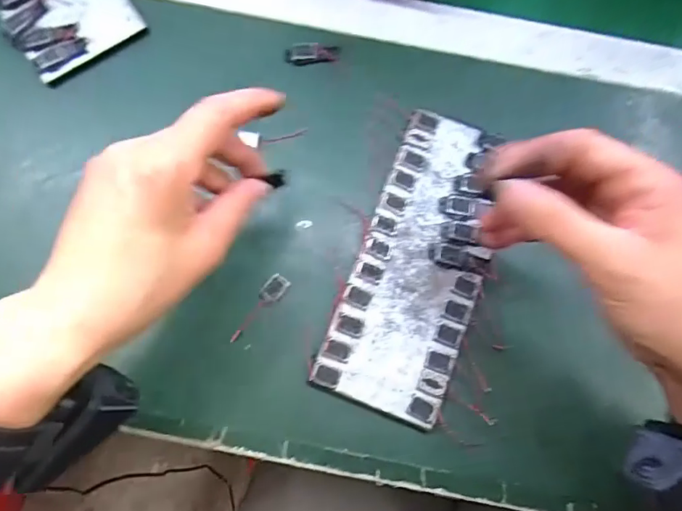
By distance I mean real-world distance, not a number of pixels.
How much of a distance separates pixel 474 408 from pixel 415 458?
0.155 feet

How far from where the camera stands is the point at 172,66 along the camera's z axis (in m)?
0.379

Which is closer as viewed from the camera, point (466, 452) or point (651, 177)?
point (651, 177)

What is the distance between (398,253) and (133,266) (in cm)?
17.2

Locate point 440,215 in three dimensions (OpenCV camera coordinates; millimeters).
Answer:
(66, -27, 341)

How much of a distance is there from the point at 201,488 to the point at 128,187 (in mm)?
887

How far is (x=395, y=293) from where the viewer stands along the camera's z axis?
0.328 m

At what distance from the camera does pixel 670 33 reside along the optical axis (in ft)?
1.434

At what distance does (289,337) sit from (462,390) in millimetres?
114

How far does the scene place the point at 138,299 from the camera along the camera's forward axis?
22.0 centimetres

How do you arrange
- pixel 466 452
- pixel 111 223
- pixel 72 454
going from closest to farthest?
1. pixel 111 223
2. pixel 72 454
3. pixel 466 452

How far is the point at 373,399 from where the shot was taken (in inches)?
12.28

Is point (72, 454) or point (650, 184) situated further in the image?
point (72, 454)

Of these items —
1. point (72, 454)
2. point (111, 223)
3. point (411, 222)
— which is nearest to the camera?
point (111, 223)

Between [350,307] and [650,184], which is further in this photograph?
[350,307]

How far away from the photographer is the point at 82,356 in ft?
0.705

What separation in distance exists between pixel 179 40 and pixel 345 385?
0.918ft

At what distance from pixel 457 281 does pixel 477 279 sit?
0.014m

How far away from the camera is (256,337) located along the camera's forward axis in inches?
12.80

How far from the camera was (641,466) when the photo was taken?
226 mm

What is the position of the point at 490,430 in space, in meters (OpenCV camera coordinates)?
(0.089, 0.104, 0.302)

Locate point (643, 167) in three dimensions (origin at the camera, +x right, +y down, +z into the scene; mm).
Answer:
(130, -38, 219)

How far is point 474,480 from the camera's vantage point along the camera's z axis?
306 mm
